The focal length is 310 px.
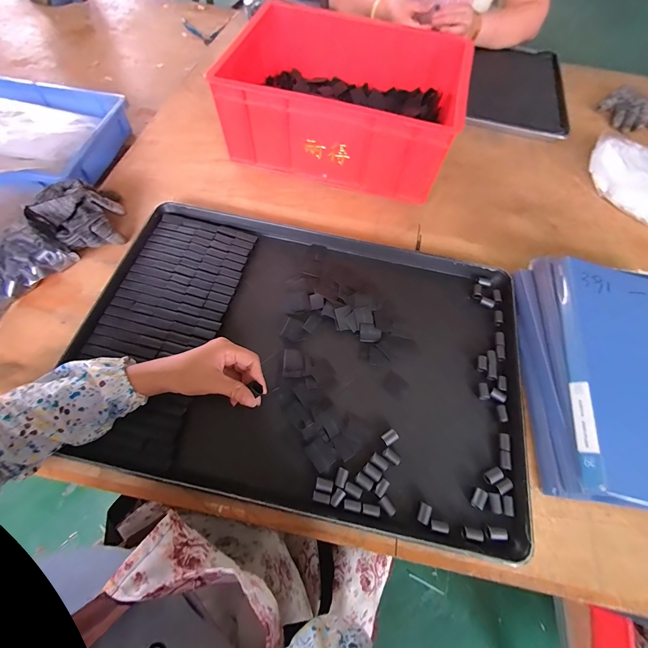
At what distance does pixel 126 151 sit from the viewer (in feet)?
1.966

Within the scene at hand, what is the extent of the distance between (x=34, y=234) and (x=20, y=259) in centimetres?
4.3

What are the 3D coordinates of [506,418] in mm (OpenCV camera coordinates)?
(237, 124, 399)

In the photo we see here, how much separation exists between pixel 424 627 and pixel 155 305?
1135 mm

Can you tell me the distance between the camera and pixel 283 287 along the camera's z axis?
1.563ft

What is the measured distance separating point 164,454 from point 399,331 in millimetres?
344

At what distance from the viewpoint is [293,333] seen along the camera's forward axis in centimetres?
44.4

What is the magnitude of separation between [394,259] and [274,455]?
0.349 meters

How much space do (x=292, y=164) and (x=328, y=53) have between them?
0.284m

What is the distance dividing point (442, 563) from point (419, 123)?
57.3 centimetres

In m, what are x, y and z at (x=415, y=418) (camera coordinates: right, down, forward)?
(0.118, 0.123, 0.397)

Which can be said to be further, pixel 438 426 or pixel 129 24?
pixel 129 24

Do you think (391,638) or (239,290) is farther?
(391,638)

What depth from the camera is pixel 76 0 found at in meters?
0.861

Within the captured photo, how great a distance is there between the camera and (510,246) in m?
0.551

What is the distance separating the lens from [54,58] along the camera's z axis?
0.757 metres

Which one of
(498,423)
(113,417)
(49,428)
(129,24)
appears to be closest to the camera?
(49,428)

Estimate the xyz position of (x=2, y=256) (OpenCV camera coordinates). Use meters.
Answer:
(-0.456, -0.096, 0.435)

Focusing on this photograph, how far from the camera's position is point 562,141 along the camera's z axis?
66.4 centimetres

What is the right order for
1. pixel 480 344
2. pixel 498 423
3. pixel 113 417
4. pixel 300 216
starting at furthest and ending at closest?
pixel 300 216, pixel 480 344, pixel 498 423, pixel 113 417

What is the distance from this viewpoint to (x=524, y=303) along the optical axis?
0.464m

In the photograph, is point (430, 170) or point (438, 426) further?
point (430, 170)

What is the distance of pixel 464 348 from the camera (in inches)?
17.90
